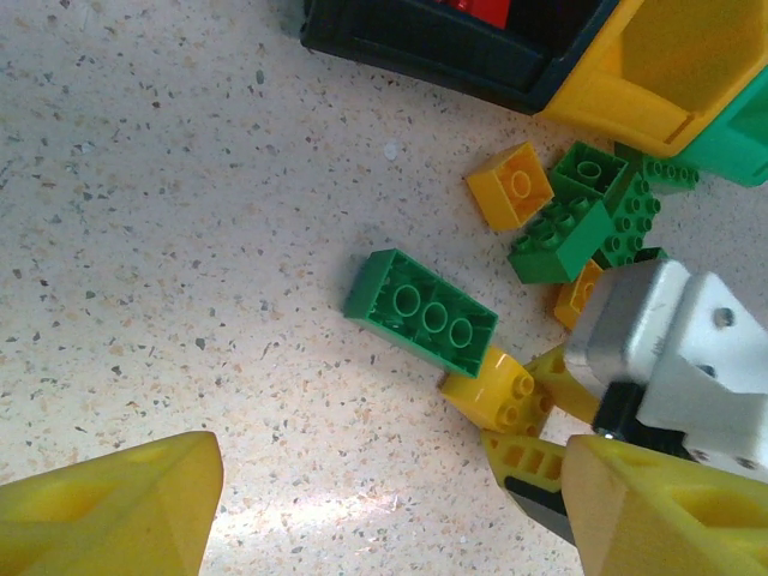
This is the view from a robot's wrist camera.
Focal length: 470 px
Along its longest axis, the green brick seen at x=401, y=300 measures 6.7 centimetres.
The width across the green brick seen at x=401, y=300 works out to 3.3 centimetres.
The distance between the lens and the green brick seen at x=401, y=300 is 19.5 centimetres.
Between the yellow brick seen at x=510, y=186 and the yellow rectangular open-top plastic bin, the one closer to the camera is the yellow brick.
The distance from the yellow brick seen at x=510, y=186 to the yellow rectangular open-top plastic bin seen at x=667, y=63 is 15.2 centimetres.
